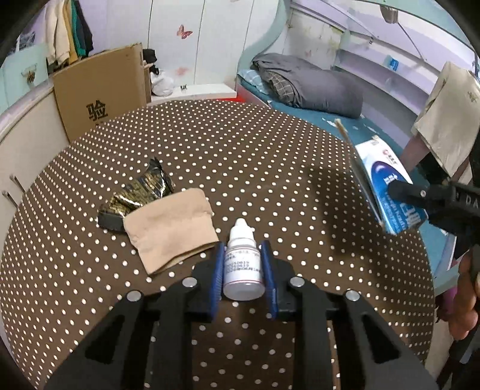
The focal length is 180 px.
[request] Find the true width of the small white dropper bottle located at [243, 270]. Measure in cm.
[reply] 2.2 centimetres.
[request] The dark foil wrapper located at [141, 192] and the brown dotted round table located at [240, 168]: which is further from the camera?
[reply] The brown dotted round table.
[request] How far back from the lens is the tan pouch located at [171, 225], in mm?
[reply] 120 millimetres.
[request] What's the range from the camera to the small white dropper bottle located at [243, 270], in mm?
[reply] 98 millimetres.
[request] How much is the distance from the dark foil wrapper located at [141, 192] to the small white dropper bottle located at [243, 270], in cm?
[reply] 10.0 centimetres.
